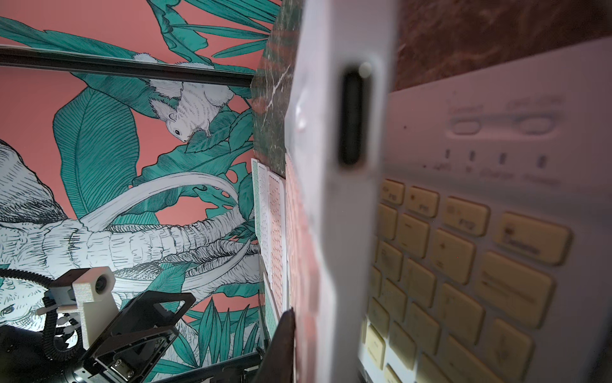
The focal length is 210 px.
Input: Which gripper-frame move puts the fingers right at the yellow-keyed keypad located at column 463, row 248? Reply in plain English.
Output: In the tool frame, the yellow-keyed keypad located at column 463, row 248 is offset from the fingertips by 54 millimeters to the right, 40 millimeters up and 4 millimeters back.
